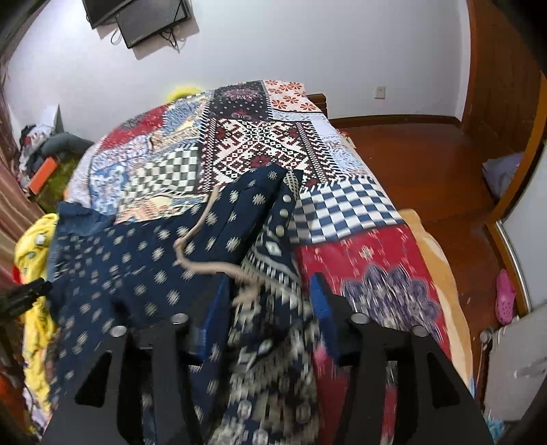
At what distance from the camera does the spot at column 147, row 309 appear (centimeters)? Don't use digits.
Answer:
Sixteen centimetres
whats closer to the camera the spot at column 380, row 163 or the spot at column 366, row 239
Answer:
The spot at column 366, row 239
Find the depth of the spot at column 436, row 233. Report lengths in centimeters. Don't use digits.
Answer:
Sixty-nine centimetres
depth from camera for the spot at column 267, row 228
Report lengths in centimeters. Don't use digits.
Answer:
Nineteen centimetres
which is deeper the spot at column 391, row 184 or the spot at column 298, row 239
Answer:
The spot at column 391, row 184
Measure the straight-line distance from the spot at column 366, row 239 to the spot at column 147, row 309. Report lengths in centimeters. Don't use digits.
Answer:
Twenty-three centimetres
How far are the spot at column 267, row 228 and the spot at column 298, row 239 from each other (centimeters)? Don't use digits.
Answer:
Six centimetres
